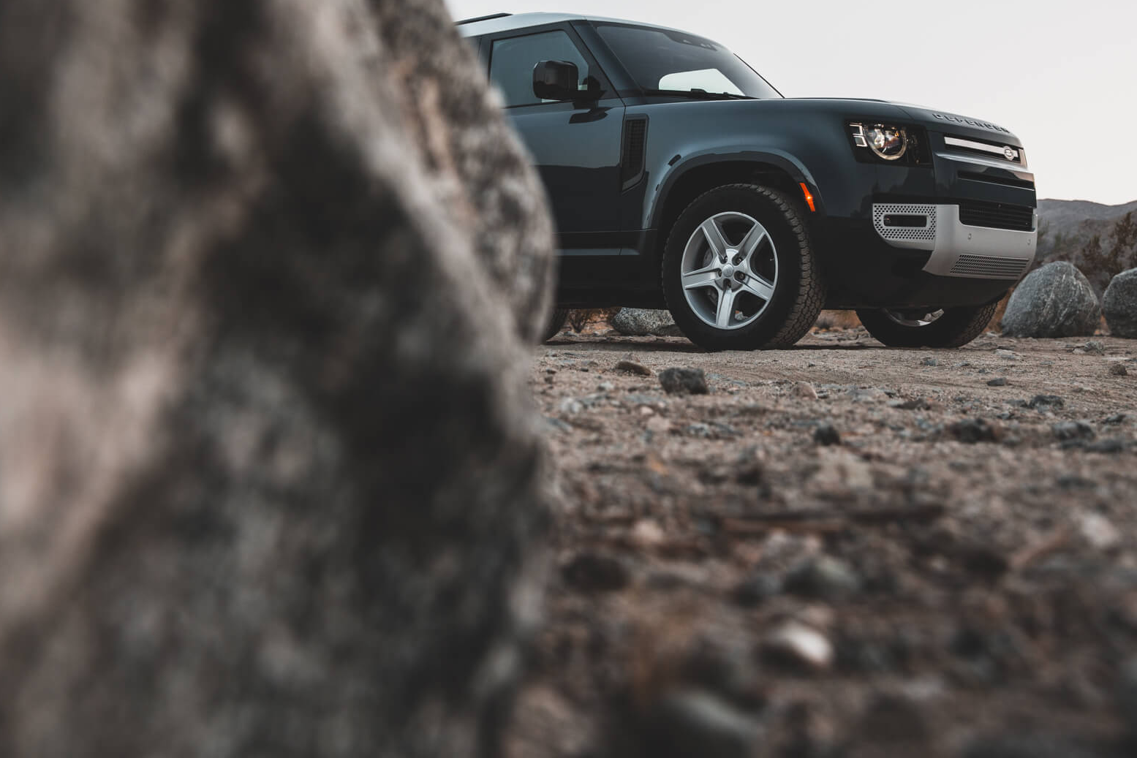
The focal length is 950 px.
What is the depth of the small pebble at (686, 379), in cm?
324.2
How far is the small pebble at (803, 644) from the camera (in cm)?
111.1
